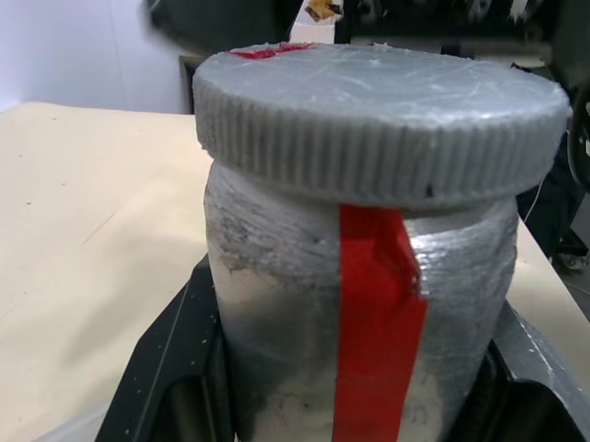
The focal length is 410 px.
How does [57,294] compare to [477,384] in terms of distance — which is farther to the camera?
[57,294]

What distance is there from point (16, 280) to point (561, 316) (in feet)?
1.368

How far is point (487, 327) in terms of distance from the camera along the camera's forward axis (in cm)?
5.8

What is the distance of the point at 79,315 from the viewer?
283 millimetres

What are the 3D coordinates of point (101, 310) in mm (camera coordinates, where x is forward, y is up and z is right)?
(288, -63, -136)

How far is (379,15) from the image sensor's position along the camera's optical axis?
112mm

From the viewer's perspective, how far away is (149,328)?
0.065 m

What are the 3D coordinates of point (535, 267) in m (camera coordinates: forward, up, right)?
(0.352, -0.041, 0.210)

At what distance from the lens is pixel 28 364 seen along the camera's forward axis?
24.5 cm

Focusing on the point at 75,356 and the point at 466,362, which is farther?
the point at 75,356

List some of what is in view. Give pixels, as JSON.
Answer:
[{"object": "jar", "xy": [357, 320]}]

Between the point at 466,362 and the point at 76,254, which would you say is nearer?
the point at 466,362

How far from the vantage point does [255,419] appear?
0.065m

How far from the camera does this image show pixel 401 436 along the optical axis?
0.061 m

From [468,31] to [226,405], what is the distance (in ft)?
0.340

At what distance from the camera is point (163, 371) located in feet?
0.190

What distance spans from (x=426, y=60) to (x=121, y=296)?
288 millimetres

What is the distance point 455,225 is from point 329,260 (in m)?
0.018
